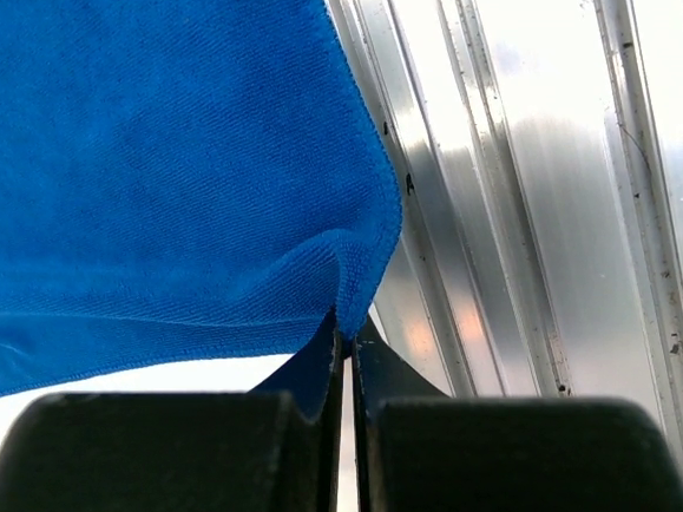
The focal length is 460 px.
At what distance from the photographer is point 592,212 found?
116mm

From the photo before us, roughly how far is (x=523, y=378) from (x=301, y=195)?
0.290 ft

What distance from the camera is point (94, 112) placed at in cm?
16.2

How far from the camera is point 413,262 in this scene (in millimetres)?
142

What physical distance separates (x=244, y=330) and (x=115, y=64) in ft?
0.326

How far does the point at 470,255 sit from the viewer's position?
133 mm

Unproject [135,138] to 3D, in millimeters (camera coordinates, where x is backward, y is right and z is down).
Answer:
(-159, -71, -40)

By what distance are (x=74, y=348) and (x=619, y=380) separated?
0.218 metres

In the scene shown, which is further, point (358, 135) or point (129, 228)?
point (129, 228)

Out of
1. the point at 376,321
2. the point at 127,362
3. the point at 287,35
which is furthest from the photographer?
the point at 127,362

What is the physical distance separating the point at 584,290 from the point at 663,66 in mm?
57

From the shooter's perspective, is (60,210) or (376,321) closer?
(376,321)

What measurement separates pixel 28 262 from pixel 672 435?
9.81 inches

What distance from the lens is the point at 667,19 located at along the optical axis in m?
0.099

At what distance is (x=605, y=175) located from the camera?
112 millimetres

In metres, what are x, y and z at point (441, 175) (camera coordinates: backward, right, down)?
(-0.128, 0.028, -0.023)

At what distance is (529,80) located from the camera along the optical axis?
0.113 meters

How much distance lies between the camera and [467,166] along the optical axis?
125 millimetres

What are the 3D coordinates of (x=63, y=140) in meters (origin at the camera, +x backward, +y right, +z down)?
(-0.173, -0.104, -0.043)

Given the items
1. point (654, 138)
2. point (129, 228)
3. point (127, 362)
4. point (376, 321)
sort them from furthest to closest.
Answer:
point (127, 362), point (129, 228), point (376, 321), point (654, 138)

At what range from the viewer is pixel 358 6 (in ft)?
0.403

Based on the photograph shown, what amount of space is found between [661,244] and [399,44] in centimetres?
8.5

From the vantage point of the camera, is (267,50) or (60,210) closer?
(267,50)
